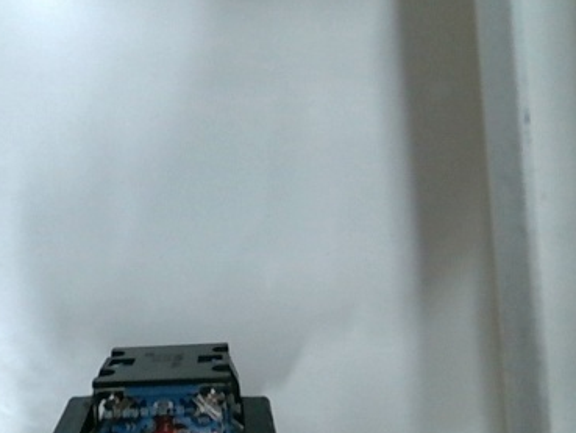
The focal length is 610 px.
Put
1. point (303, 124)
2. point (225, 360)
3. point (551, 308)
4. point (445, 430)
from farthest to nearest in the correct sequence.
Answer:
point (445, 430) > point (303, 124) > point (551, 308) > point (225, 360)

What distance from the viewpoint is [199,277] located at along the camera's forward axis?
0.679 ft

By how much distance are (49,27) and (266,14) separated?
0.071 metres

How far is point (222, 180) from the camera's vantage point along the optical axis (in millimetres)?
203

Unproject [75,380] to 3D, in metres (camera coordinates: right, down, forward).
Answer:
(-0.076, 0.059, 0.209)

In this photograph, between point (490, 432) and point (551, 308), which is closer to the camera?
point (551, 308)

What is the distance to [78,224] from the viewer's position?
0.198m

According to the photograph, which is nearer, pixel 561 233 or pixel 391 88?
pixel 561 233

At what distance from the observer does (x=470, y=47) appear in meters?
0.212

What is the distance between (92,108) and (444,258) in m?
0.131

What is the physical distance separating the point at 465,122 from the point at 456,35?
0.029 metres

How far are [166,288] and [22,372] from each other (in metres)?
0.061

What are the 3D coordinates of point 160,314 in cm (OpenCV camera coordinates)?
(-4.5, 3.4, 20.7)

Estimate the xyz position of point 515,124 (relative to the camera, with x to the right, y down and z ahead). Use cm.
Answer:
(6.2, -2.6, 17.6)

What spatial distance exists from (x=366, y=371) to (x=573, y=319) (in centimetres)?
7.0

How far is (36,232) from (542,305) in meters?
0.159

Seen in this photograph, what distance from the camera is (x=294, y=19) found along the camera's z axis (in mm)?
200

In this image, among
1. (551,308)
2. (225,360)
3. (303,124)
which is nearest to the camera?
(225,360)

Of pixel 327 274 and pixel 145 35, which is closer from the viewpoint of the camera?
pixel 145 35

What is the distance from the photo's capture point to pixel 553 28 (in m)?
0.172

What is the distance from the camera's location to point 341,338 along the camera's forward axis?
0.716ft

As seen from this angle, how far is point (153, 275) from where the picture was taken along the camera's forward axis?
20.5 centimetres

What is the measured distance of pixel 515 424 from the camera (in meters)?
0.202
